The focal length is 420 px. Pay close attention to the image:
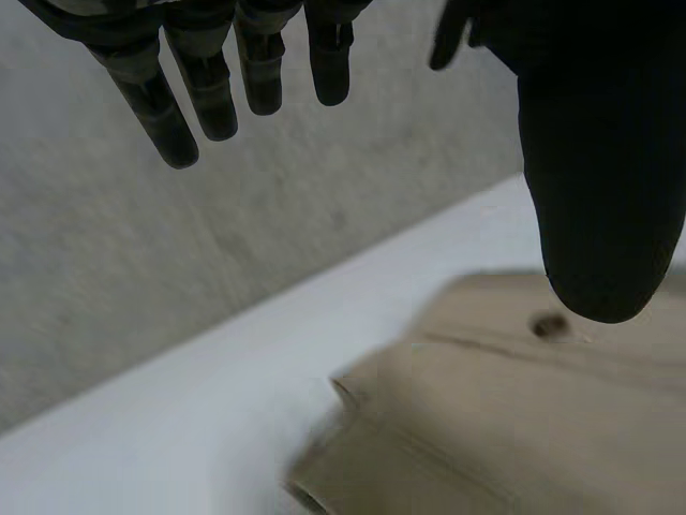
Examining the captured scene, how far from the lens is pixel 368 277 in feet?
1.994

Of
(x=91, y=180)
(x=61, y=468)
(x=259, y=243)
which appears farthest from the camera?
(x=259, y=243)

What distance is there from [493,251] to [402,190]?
28.4cm

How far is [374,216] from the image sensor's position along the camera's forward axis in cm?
74.6

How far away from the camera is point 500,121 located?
2.822 feet

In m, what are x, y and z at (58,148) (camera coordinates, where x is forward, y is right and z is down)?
(0.530, -0.363, -0.143)

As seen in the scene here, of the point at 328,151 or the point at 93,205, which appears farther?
the point at 328,151

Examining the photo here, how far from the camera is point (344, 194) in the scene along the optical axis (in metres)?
0.716

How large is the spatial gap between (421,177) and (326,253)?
238 millimetres

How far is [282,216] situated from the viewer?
67.0 cm

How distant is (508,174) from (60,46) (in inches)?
31.29

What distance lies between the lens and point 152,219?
58.6 cm

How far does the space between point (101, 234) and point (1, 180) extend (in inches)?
4.82

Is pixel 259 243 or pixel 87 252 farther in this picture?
pixel 259 243

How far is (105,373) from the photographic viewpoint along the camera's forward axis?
1.889ft

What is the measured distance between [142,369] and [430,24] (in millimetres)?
751

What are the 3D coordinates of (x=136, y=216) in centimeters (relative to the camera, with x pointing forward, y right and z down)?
(57.6, -28.5, -6.2)

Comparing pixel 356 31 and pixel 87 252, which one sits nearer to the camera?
pixel 87 252

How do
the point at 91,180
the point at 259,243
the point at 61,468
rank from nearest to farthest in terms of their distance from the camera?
the point at 61,468
the point at 91,180
the point at 259,243

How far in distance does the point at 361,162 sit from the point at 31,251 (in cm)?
49.5

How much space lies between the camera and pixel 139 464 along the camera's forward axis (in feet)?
1.170

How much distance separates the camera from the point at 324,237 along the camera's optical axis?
70.6 centimetres

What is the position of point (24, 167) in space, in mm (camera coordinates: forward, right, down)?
(516, -396, -115)
